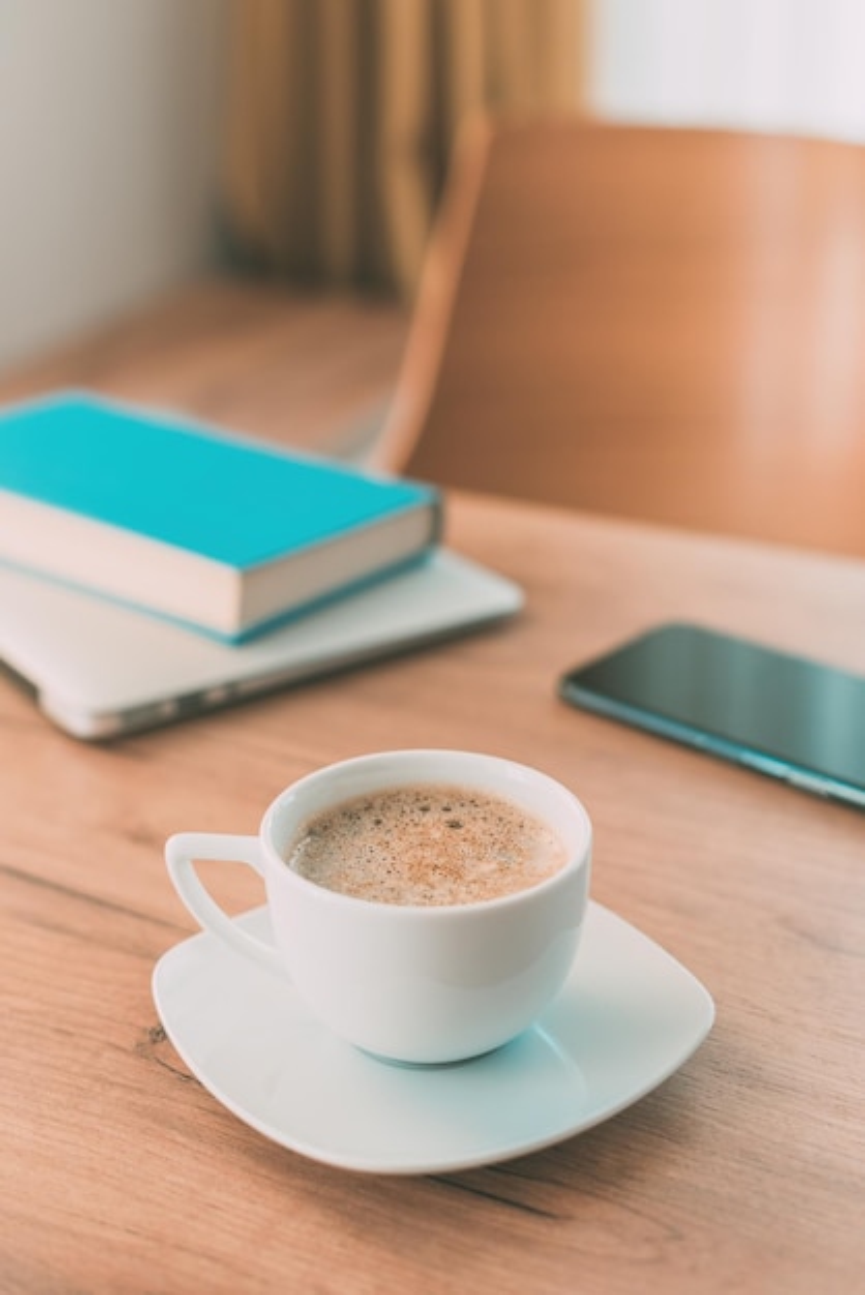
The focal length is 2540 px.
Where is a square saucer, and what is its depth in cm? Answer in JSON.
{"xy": [431, 1101], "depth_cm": 67.2}
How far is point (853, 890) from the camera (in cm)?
80.7
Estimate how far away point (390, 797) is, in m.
0.729
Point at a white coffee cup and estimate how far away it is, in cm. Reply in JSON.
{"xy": [406, 946], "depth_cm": 65.1}
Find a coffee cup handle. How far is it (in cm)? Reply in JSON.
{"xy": [203, 896], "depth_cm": 70.3}
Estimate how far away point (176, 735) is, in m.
0.917
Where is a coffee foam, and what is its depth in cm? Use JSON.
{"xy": [427, 847], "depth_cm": 70.2}
